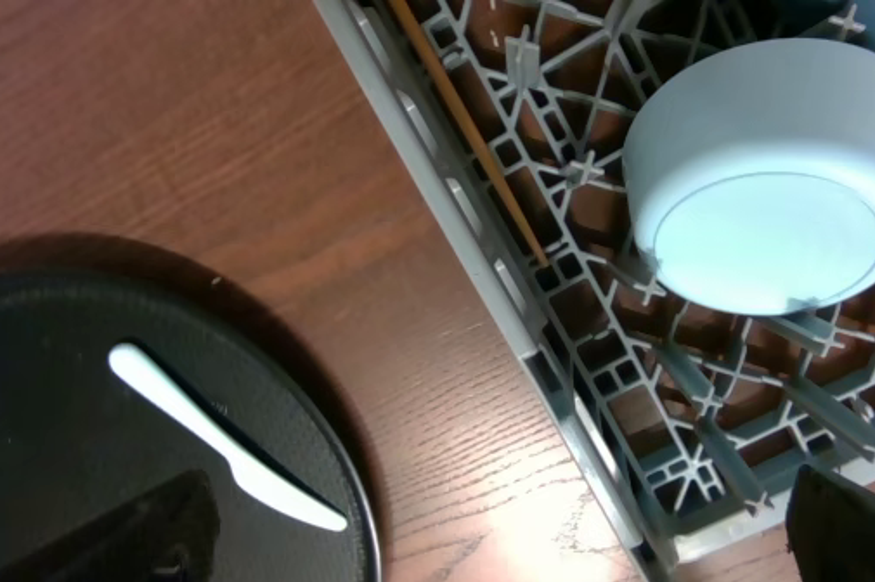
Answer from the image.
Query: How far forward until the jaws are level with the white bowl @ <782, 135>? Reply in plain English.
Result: The white bowl @ <782, 135> lies ahead of the gripper tips, along the gripper axis, by 12 cm.
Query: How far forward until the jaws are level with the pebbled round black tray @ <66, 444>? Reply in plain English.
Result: The pebbled round black tray @ <66, 444> lies ahead of the gripper tips, along the gripper axis, by 21 cm.
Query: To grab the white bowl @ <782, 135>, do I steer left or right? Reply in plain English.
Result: To grasp the white bowl @ <782, 135>, the jaws have to slide right.
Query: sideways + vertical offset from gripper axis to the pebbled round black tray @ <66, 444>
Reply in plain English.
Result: To line the gripper up with the pebbled round black tray @ <66, 444> in its own frame, it should move 28 cm to the left and 15 cm down.
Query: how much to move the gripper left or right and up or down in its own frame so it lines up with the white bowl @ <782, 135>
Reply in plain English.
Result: To center the white bowl @ <782, 135> on the tool axis, the gripper moves 9 cm to the right and 5 cm up.
